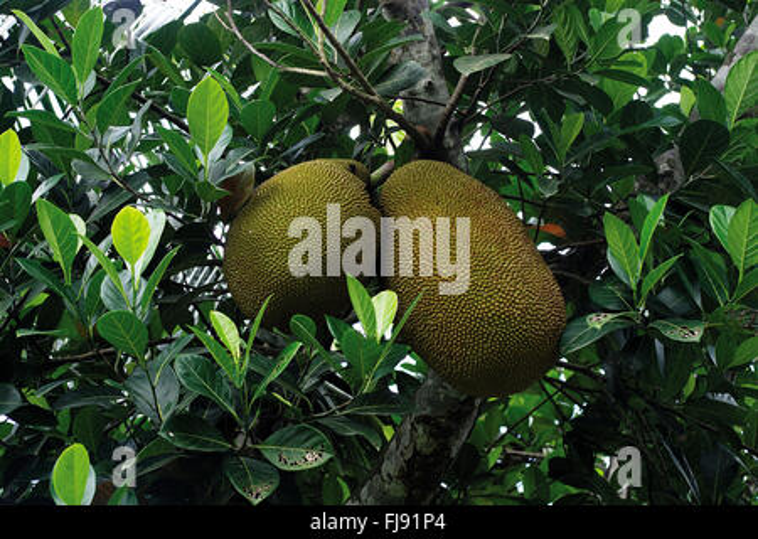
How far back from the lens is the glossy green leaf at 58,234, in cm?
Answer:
about 173.1 centimeters
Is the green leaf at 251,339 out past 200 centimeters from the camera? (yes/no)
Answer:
no
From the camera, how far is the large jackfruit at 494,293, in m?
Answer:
about 1.841 meters
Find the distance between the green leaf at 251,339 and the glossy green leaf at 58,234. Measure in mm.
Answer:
about 326 millimeters
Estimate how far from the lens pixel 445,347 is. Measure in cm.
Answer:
about 184.3 centimeters
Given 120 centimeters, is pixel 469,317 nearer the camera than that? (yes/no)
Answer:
no
